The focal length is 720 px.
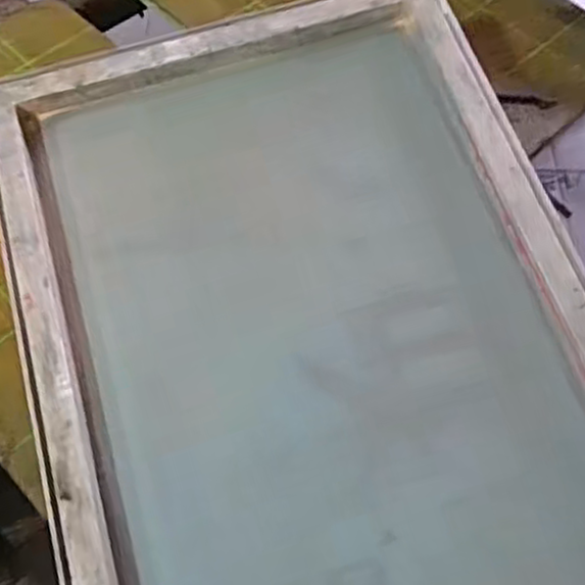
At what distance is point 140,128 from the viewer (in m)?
0.722

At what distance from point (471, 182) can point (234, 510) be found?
1.187ft

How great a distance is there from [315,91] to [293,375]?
0.978ft

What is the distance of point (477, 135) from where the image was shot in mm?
683

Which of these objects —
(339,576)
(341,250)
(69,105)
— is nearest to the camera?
(339,576)

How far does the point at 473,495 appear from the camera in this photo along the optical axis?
568mm

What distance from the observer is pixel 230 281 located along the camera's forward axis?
0.660 m

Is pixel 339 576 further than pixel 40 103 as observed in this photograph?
No

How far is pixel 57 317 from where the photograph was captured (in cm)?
60.9

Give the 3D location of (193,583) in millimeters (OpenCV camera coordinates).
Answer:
(-75, 223, 537)

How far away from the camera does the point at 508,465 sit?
57.8 centimetres

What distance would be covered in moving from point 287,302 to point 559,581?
315mm

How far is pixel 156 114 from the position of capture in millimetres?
727

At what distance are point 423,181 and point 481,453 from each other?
0.829 ft

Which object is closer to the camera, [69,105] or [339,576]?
[339,576]

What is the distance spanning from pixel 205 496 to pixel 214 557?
48 millimetres

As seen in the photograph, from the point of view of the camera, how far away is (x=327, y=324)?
635 mm

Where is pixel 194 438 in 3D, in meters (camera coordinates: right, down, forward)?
(-0.081, 0.122, 0.591)

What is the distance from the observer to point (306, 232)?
66.8 centimetres

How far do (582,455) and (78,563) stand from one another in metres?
0.400

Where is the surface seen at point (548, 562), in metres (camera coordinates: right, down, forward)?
(0.196, 0.207, 0.542)

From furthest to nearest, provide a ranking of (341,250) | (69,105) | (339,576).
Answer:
(69,105) → (341,250) → (339,576)
